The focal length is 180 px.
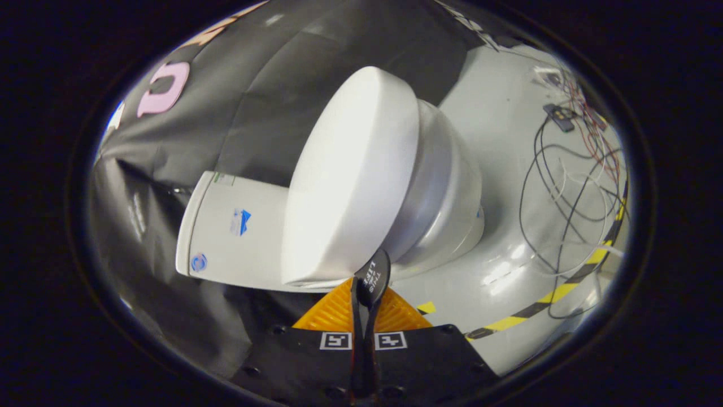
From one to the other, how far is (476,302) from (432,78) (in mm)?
898

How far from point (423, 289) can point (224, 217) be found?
1.961 ft

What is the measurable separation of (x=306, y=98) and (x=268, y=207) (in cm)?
43.3

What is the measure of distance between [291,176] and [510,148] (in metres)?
0.809

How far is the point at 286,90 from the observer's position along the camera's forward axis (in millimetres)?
445

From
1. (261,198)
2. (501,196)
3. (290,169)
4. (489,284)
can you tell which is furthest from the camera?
(290,169)

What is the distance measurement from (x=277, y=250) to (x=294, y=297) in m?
0.268

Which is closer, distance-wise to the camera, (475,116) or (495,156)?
(495,156)

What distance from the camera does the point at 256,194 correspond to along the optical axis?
0.470 metres

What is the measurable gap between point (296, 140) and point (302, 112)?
0.127m

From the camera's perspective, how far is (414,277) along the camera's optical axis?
52.6 cm

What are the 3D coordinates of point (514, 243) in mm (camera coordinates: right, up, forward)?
(348, -89, 329)

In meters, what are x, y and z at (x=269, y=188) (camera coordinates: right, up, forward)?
(-0.295, 0.078, 0.503)

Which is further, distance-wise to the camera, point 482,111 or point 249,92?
point 482,111

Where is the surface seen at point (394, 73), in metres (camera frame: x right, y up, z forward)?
(0.101, 0.577, 0.488)

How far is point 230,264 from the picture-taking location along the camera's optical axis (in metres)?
0.337

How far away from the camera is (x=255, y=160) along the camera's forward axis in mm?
611

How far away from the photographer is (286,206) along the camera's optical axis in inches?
19.79

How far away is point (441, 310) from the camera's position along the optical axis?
40.6 centimetres

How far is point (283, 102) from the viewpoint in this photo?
0.476 m

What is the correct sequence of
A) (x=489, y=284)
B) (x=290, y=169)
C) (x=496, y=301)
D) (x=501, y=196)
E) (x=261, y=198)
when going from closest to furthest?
1. (x=496, y=301)
2. (x=489, y=284)
3. (x=501, y=196)
4. (x=261, y=198)
5. (x=290, y=169)

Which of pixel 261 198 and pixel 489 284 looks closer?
pixel 489 284

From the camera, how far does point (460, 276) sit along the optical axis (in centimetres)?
41.3
